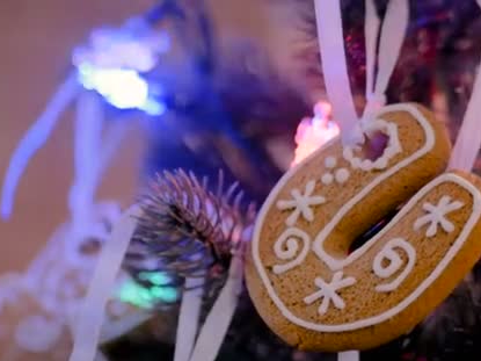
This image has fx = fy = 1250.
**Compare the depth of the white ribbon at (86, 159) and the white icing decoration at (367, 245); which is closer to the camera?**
The white icing decoration

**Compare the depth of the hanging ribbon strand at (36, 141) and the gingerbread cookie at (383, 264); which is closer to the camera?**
The gingerbread cookie

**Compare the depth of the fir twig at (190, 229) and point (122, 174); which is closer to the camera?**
The fir twig at (190, 229)

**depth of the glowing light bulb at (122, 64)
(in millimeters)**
Approx. 423 mm

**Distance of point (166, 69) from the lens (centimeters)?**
Approx. 43.0 cm

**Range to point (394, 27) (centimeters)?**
Approx. 38.9 cm

